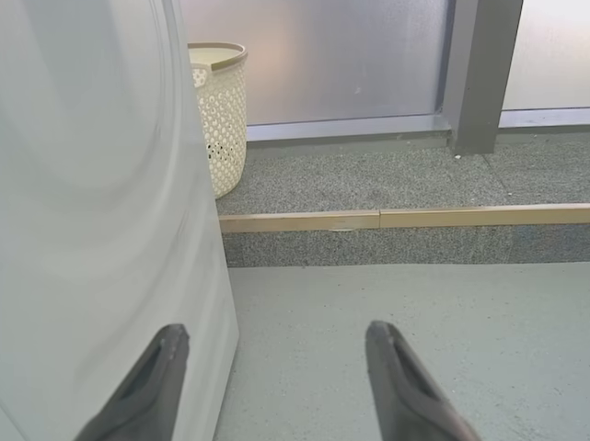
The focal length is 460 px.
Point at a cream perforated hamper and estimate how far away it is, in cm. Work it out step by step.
Position in the image: (219, 117)
Edges: (218, 42), (218, 197)
Size in pixels = 197 - 42 = 155 px
Physical size ≈ 28.2 cm
Distance = focal length · physical size / size in pixels = 460 · 28.2 / 155 = 83.7 cm
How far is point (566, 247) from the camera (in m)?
0.811
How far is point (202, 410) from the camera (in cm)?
53.7
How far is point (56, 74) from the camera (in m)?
0.246
